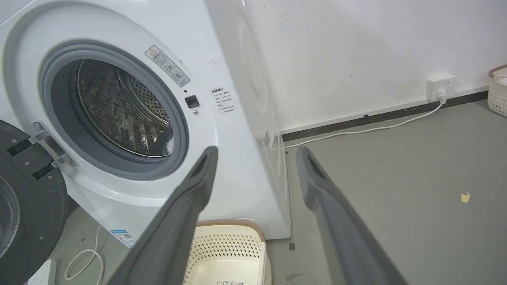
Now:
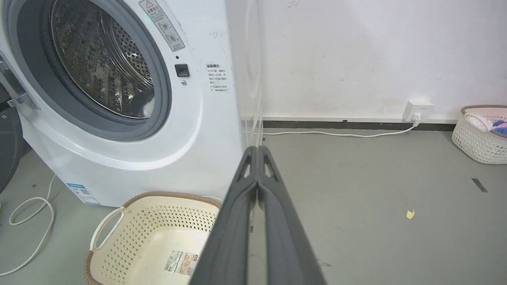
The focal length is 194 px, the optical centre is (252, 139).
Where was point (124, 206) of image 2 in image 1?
hidden
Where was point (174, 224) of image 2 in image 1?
[214, 254]
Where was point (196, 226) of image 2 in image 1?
[236, 253]
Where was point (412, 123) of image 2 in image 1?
[438, 101]
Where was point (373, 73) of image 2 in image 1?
[380, 62]
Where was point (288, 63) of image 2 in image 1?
[292, 74]
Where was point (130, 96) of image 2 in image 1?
[154, 139]
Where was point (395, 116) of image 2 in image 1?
[418, 98]
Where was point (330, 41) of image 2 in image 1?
[327, 44]
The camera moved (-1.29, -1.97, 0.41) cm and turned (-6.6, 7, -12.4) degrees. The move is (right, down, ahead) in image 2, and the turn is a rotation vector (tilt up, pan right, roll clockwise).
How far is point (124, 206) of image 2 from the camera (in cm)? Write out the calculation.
In image 1: hidden, so can't triangulate
Depth by eye ≈ 50.5 cm
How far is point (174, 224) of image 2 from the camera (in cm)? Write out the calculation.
In image 1: (214, 254)
Lens distortion: small
Corrected for the turn = (214, 254) rotated by (6.6, -7, 12.4) degrees = (170, 217)
Disparity in y = 217 - 224 = -7 px, too small to triangulate
Depth by eye ≈ 59.0 cm
